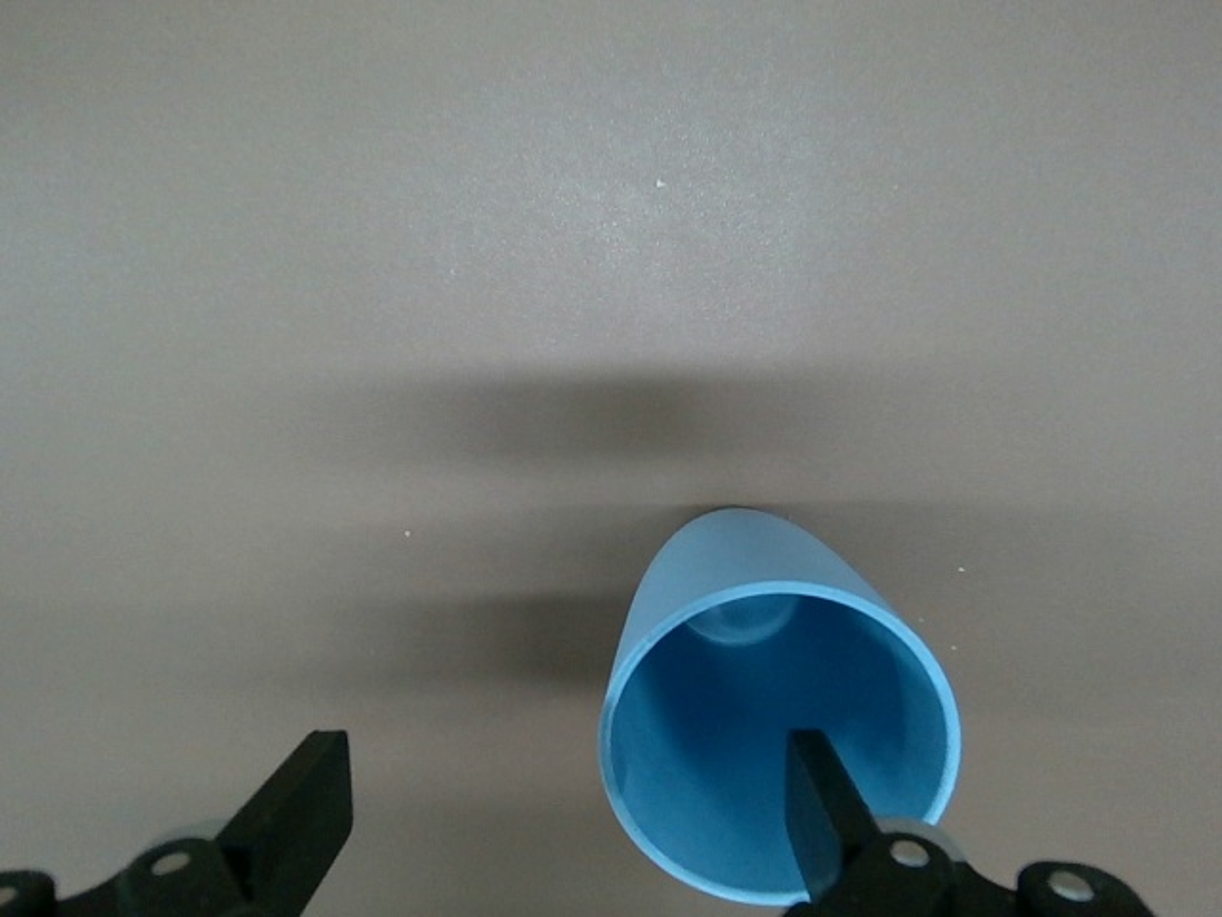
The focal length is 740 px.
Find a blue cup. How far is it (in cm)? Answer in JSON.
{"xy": [757, 639], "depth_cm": 27.3}
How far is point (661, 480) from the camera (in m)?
0.261
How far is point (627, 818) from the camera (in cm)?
17.4
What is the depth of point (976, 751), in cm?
28.2
